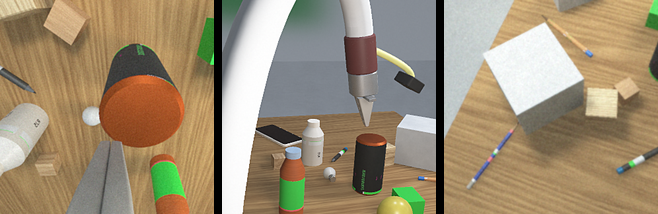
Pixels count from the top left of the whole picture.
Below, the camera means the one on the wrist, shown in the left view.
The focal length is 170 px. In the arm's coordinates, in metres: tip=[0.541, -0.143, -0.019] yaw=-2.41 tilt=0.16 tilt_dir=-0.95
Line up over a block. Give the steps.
Block: pixel (67, 20)
Spot straight below the gripper: (113, 124)
Offset right in the picture ≈ -0.052 m
Offset up in the picture ≈ 0.063 m
Picture right, in the arm's axes = (cos(yaw), sin(yaw)) = (cos(-2.41), sin(-2.41)) = (-0.744, -0.668)
Picture up, in the arm's axes = (-sin(yaw), cos(yaw)) = (0.668, -0.744)
Move = offset right · picture right + offset up · picture up = -0.052 · (-0.744, -0.668) + 0.063 · (0.668, -0.744) = (0.081, -0.012) m
Goal = tip + move = (0.541, -0.143) + (0.081, -0.012) = (0.622, -0.155) m
Length of the move = √(0.081² + (-0.012)²) = 0.082 m
Lined up already (within 0.02 m)? 0.082 ≥ 0.02, so no
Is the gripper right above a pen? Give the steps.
Pen: pixel (9, 76)
Spot straight below the gripper: (113, 124)
Offset right in the picture ≈ -0.145 m
Offset up in the picture ≈ -0.007 m (measured in the arm's xy plane; from this camera angle, the point appears above the landing spot)
Picture right, in the arm's axes = (cos(yaw), sin(yaw)) = (cos(-2.41), sin(-2.41)) = (-0.744, -0.668)
Picture up, in the arm's axes = (-sin(yaw), cos(yaw)) = (0.668, -0.744)
Move = offset right · picture right + offset up · picture up = -0.145 · (-0.744, -0.668) + (-0.007) · (0.668, -0.744) = (0.103, 0.102) m
Goal = tip + move = (0.541, -0.143) + (0.103, 0.102) = (0.644, -0.041) m
Length of the move = √(0.103² + 0.102²) = 0.145 m
Lined up (within 0.02 m)? 0.145 ≥ 0.02, so no
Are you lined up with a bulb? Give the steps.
Bulb: pixel (91, 116)
Spot straight below the gripper: (113, 124)
Offset right in the picture ≈ -0.037 m
Offset up in the picture ≈ -0.057 m (measured in the arm's xy plane; from this camera angle, the point appears above the landing spot)
Picture right, in the arm's axes = (cos(yaw), sin(yaw)) = (cos(-2.41), sin(-2.41)) = (-0.744, -0.668)
Picture up, in the arm's axes = (-sin(yaw), cos(yaw)) = (0.668, -0.744)
Move = offset right · picture right + offset up · picture up = -0.037 · (-0.744, -0.668) + (-0.057) · (0.668, -0.744) = (-0.011, 0.067) m
Goal = tip + move = (0.541, -0.143) + (-0.011, 0.067) = (0.530, -0.076) m
Length of the move = √((-0.011)² + 0.067²) = 0.068 m
Lined up (within 0.02 m)? 0.068 ≥ 0.02, so no
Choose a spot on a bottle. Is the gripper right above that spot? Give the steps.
Bottle: pixel (14, 139)
Spot straight below the gripper: (113, 124)
Offset right in the picture ≈ -0.119 m
Offset up in the picture ≈ -0.061 m
Picture right, in the arm's axes = (cos(yaw), sin(yaw)) = (cos(-2.41), sin(-2.41)) = (-0.744, -0.668)
Picture up, in the arm's axes = (-sin(yaw), cos(yaw)) = (0.668, -0.744)
Move = offset right · picture right + offset up · picture up = -0.119 · (-0.744, -0.668) + (-0.061) · (0.668, -0.744) = (0.048, 0.125) m
Goal = tip + move = (0.541, -0.143) + (0.048, 0.125) = (0.589, -0.018) m
Length of the move = √(0.048² + 0.125²) = 0.134 m
Lined up (within 0.02 m)? 0.134 ≥ 0.02, so no
